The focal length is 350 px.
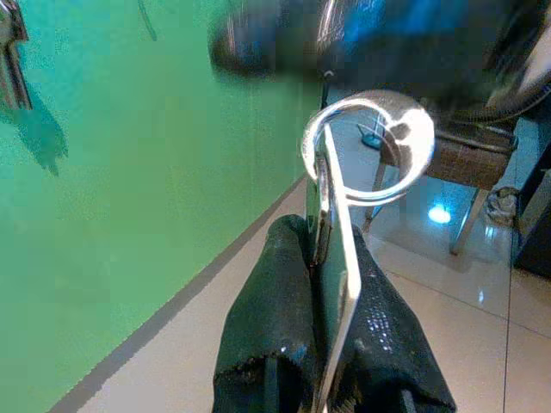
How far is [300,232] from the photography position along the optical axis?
0.086 m

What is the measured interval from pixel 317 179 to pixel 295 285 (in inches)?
0.84

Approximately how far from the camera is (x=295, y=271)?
0.072 m

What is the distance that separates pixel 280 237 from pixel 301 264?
0.011 meters

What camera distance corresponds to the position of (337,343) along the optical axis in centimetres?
5.6

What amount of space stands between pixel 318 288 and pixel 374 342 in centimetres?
1.6

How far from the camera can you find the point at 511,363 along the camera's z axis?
71.5 centimetres

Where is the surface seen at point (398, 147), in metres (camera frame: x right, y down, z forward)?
(0.027, -0.013, 0.079)

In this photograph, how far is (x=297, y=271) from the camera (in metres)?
0.072

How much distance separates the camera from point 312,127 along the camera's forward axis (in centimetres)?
7.6

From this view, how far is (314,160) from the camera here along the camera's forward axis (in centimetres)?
7.3

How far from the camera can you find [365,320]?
0.061 m

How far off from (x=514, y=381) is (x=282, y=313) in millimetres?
848

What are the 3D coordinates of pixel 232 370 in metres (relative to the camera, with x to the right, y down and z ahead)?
(-0.008, 0.028, 0.060)

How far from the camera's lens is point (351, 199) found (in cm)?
7.1

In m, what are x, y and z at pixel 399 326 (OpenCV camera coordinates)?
(0.022, 0.021, 0.062)
